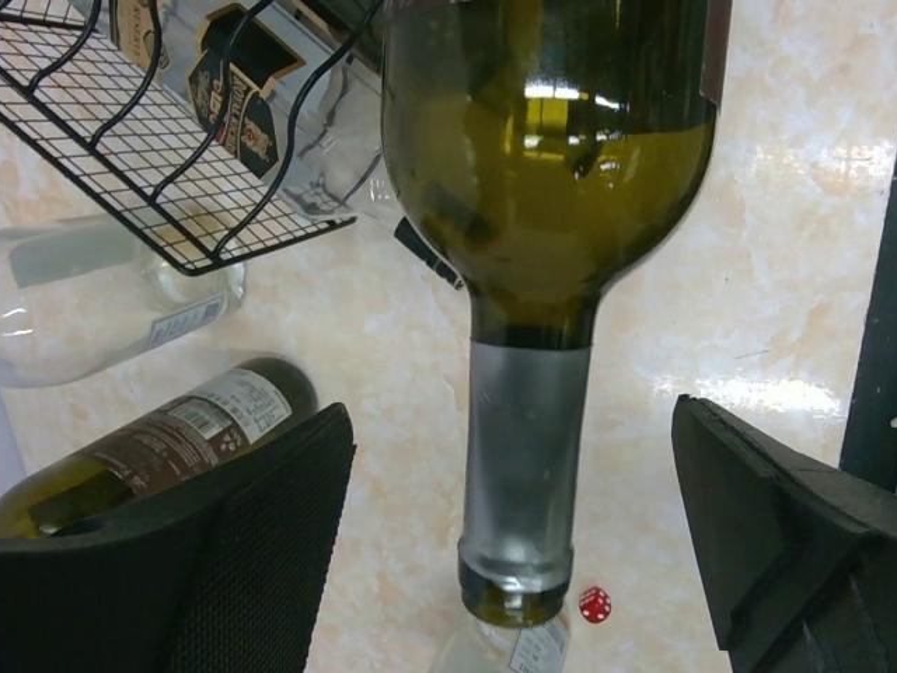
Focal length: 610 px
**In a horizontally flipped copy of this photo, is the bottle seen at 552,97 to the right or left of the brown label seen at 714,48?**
right

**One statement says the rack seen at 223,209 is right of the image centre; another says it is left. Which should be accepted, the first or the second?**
the second

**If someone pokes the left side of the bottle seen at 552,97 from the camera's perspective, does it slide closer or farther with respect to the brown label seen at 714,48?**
closer

